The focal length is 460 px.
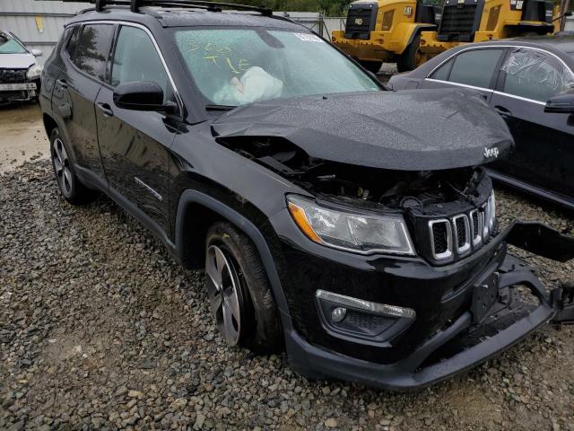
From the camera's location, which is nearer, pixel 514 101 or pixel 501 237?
pixel 501 237

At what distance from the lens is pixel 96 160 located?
12.0 feet

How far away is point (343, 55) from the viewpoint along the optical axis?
11.9 feet

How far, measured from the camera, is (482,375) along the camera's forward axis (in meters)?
2.41

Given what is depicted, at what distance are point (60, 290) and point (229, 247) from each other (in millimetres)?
1610

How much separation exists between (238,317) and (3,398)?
4.06 ft

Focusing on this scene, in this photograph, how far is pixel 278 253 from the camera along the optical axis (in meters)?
2.05

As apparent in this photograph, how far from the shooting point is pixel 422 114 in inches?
85.0

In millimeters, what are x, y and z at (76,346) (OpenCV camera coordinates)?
(-1232, 764, 2719)

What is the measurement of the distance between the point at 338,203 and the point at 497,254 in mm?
937

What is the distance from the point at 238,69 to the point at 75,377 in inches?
78.1

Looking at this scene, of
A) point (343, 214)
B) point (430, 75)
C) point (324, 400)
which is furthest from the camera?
point (430, 75)

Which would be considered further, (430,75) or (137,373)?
(430,75)

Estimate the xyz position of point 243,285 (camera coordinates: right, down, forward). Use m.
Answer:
(-0.22, 0.36, 2.37)

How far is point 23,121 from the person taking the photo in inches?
362

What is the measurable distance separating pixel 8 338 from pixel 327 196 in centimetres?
215

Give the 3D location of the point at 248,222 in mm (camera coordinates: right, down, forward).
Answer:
(-178, 31, 2168)

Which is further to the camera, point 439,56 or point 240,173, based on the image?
point 439,56

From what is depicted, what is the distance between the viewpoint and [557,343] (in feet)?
8.67

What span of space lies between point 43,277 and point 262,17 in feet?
8.28

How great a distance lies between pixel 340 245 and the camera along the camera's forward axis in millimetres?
1916

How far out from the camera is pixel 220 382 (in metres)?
2.42

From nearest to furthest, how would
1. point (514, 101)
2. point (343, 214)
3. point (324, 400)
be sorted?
point (343, 214), point (324, 400), point (514, 101)
